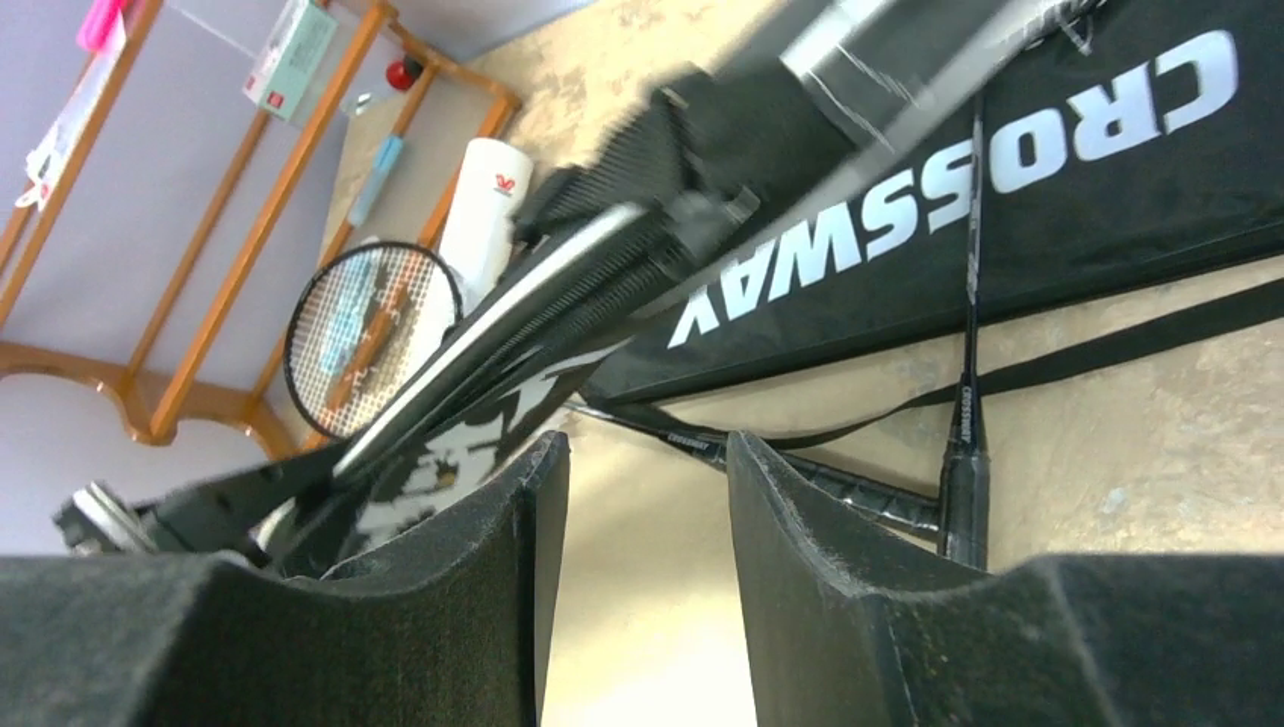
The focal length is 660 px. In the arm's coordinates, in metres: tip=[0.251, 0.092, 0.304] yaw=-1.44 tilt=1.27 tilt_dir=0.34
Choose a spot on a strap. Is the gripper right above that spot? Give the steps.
Strap: pixel (1219, 317)
Spot straight below the gripper: (930, 523)
Error right in the image ≈ 0.150 m
Error up in the image ≈ 0.098 m
Image right, in the arm's axes = (cos(yaw), sin(yaw)) = (cos(-1.44), sin(-1.44)) = (0.130, -0.991)
Image up, in the arm's axes = (-sin(yaw), cos(yaw)) = (0.991, 0.130)
Move = error right * image right + error up * image up = 0.150 * (0.130, -0.991) + 0.098 * (0.991, 0.130) = (0.117, -0.136) m
Target = tip + move = (0.251, 0.092) + (0.117, -0.136) = (0.368, -0.044) m
Distance to move = sqrt(0.117^2 + (-0.136)^2) = 0.179 m
Lined up (within 0.02 m)? 0.179 >= 0.02, so no
